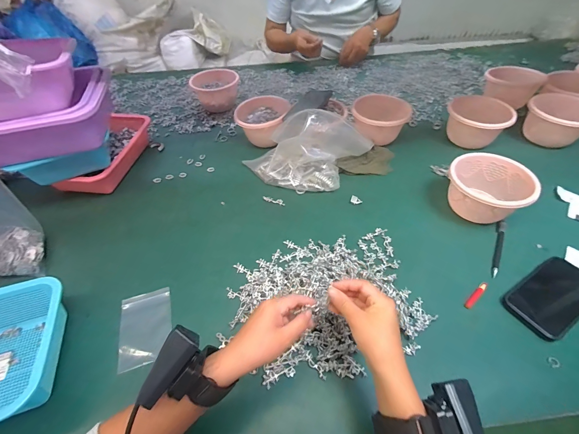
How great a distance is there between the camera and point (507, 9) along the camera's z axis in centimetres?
177.5

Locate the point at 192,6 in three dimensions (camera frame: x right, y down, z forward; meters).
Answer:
(-0.551, -1.199, 1.598)

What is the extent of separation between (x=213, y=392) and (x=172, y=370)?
5.4cm

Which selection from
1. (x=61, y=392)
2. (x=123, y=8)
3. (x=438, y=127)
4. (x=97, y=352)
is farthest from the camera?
(x=123, y=8)

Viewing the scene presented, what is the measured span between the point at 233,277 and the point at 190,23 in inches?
69.20

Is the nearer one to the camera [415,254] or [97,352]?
[97,352]

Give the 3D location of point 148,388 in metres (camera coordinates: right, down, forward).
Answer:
(-0.133, 0.161, 0.264)

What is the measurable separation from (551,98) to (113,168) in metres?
1.102

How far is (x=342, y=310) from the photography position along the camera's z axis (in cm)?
32.9

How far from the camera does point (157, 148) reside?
77.9 centimetres

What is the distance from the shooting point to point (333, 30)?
108.6 cm

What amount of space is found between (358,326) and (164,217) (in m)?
0.478

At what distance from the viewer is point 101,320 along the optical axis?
46.8 centimetres

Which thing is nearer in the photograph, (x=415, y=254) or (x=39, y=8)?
(x=415, y=254)

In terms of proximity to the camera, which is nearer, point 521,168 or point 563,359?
point 563,359

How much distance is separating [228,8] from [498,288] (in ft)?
6.336

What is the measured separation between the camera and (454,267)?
1.636 feet

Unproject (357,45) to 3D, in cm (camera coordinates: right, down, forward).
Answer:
(24.7, -62.2, 101.9)

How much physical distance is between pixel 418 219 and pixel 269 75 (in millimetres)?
787

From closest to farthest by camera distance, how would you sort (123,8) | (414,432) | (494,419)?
1. (414,432)
2. (494,419)
3. (123,8)

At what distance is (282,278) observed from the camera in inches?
18.30

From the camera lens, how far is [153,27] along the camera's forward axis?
1.476 m

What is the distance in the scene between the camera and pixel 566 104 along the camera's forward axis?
2.300 ft
